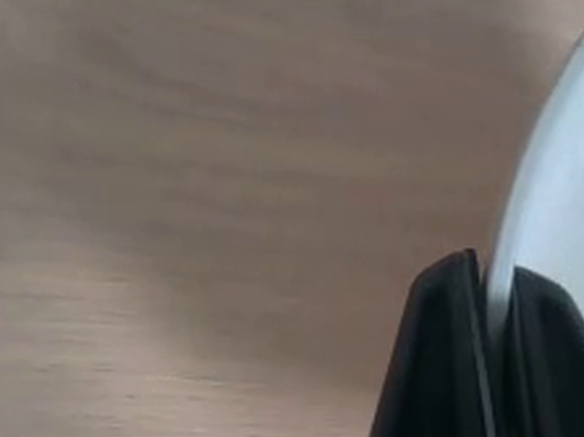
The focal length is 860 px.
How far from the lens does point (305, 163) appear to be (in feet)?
0.577

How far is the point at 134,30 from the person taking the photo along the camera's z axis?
0.171 metres

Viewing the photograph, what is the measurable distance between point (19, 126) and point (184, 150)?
1.11 inches

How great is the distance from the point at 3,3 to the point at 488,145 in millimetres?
101

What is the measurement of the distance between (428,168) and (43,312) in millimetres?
84

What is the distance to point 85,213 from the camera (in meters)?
0.157

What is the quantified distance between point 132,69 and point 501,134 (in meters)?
0.083

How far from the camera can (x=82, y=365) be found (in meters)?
0.149

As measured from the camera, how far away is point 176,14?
0.175 m

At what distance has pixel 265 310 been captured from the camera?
164 mm

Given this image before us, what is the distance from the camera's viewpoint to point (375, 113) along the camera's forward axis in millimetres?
185

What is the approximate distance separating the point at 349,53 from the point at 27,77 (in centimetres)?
6.4

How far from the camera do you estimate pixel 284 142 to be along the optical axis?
175 mm

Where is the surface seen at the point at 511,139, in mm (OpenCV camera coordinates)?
(52, -19, 198)

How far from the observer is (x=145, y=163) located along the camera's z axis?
16.4cm

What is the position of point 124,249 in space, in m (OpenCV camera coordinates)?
(-0.029, 0.006, 0.158)

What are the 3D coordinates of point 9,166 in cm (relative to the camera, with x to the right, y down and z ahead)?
(-4.7, -0.8, 15.5)
